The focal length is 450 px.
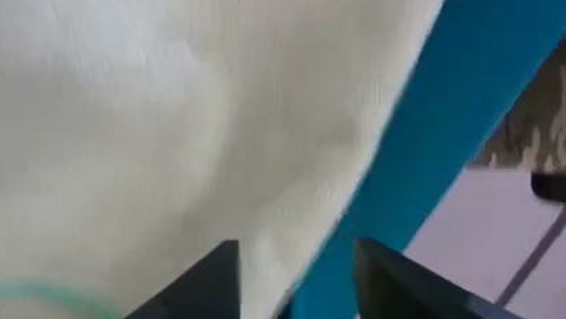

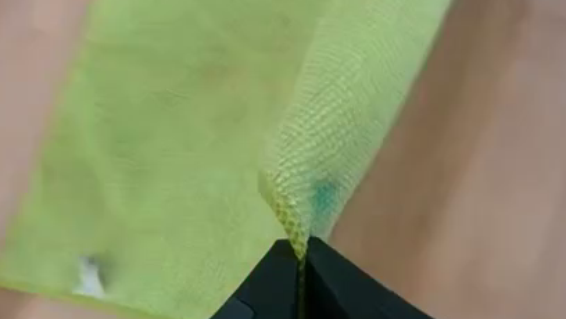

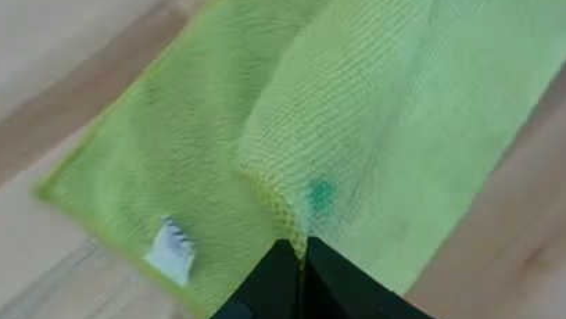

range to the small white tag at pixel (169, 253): 17.7 cm
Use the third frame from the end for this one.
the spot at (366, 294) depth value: 9.5 cm
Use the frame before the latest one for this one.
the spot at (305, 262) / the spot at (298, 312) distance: 1.3 cm
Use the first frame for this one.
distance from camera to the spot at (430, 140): 17.0 cm
